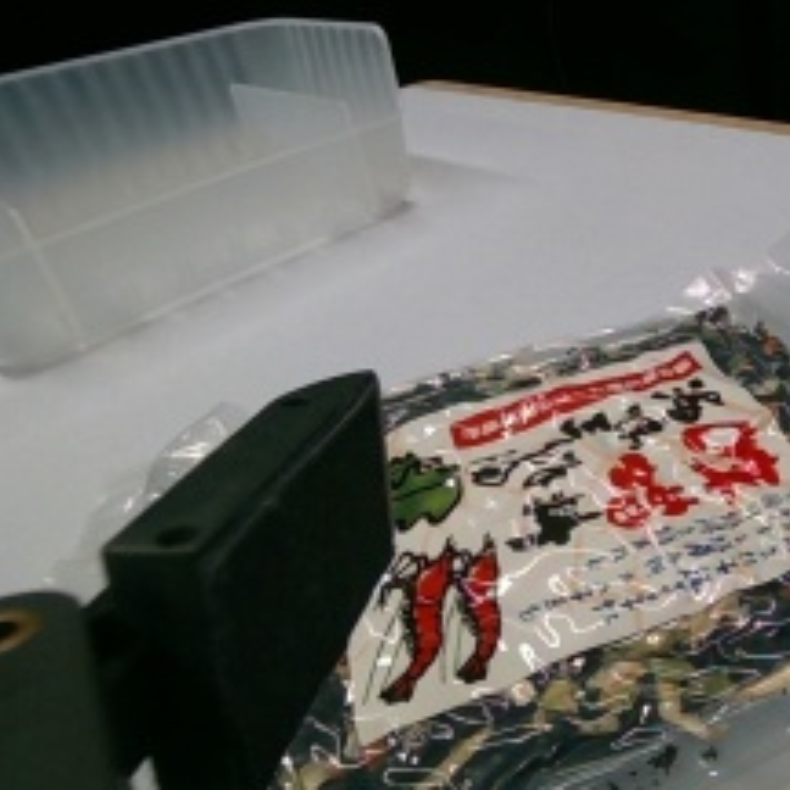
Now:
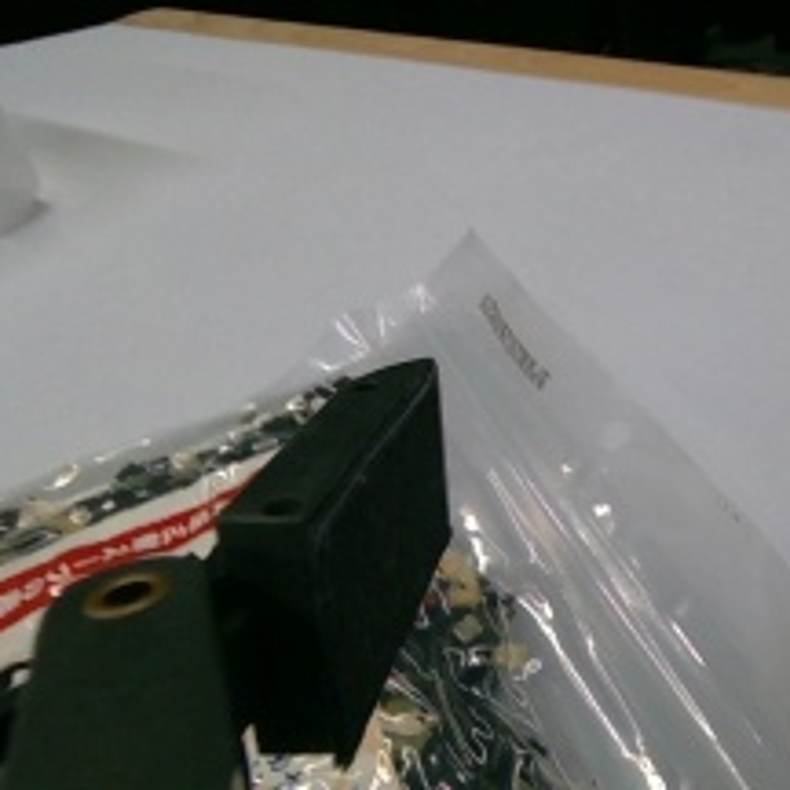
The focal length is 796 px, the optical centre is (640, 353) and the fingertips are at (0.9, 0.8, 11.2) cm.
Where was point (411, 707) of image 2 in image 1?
out of view
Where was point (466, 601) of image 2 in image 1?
out of view
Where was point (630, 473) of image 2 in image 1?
out of view
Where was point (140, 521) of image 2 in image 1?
[604, 376]
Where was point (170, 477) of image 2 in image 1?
[605, 357]
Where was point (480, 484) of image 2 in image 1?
out of view
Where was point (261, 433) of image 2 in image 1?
[670, 336]
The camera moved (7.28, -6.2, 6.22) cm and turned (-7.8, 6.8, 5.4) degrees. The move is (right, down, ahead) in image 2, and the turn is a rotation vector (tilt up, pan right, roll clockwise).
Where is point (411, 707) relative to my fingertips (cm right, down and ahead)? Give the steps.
Same point in image 1: out of view, so can't triangulate
Depth: about 14.0 cm
Right of the camera = (x - centre x) * depth / focal length = (411 - 640) * 14.0 / 796 = -4.0 cm
Down from the camera = (y - centre y) * depth / focal length = (707 - 353) * 14.0 / 796 = 6.2 cm
From the fingertips = (right, down, depth) - fingertips = (-4.0, 6.2, 14.0) - (0.9, 0.8, 11.2) = (-4.9, 5.4, 2.8) cm
Between the fingers? no
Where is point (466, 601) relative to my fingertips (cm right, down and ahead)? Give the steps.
Same point in image 1: out of view, so can't triangulate
Depth: about 16.1 cm
Right of the camera = (x - centre x) * depth / focal length = (466 - 640) * 16.1 / 796 = -3.5 cm
Down from the camera = (y - centre y) * depth / focal length = (601 - 353) * 16.1 / 796 = 5.0 cm
From the fingertips = (right, down, depth) - fingertips = (-3.5, 5.0, 16.1) - (0.9, 0.8, 11.2) = (-4.4, 4.2, 4.9) cm
Between the fingers? no
